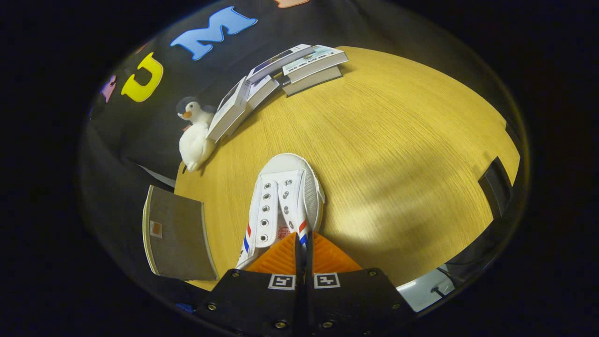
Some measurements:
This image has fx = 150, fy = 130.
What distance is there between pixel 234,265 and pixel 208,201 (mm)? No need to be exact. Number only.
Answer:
210
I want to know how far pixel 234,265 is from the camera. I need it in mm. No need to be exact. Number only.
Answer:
233
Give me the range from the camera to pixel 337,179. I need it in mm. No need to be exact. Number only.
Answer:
209
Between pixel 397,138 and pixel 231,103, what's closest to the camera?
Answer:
pixel 397,138
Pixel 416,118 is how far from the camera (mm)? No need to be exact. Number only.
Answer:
177
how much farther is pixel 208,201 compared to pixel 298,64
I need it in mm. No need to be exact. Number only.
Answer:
60
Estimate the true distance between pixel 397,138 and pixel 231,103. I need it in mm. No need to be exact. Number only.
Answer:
392
